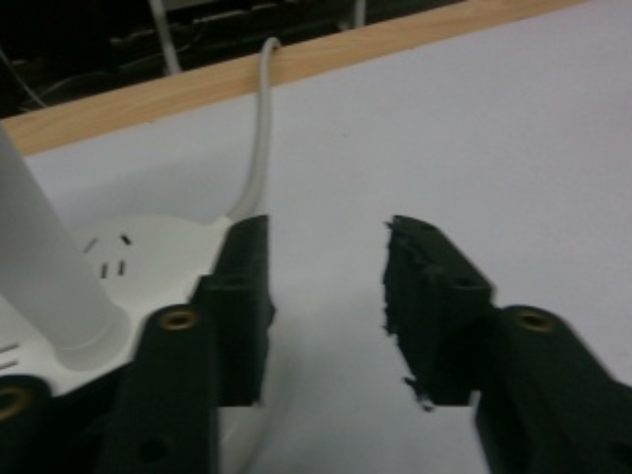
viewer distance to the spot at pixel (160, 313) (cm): 7.2
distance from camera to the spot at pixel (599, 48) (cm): 32.2
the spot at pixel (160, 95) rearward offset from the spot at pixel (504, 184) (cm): 10.0
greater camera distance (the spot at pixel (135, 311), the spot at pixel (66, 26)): spot at pixel (66, 26)
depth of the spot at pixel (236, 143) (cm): 25.2
